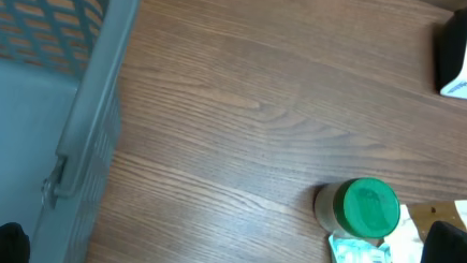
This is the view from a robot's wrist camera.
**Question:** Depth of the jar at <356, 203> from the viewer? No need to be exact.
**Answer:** 38 cm

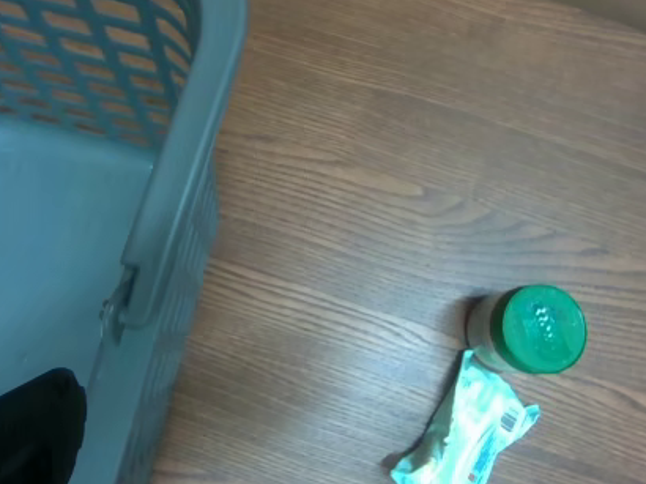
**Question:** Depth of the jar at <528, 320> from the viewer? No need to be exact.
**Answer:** 37 cm

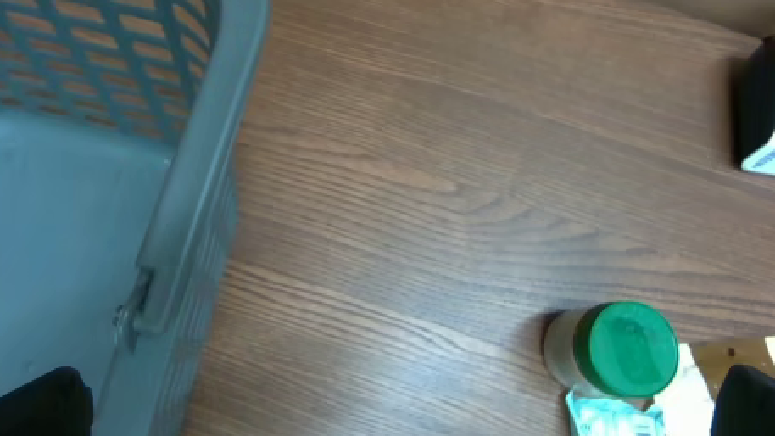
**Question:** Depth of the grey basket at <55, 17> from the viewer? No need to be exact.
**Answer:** 29 cm

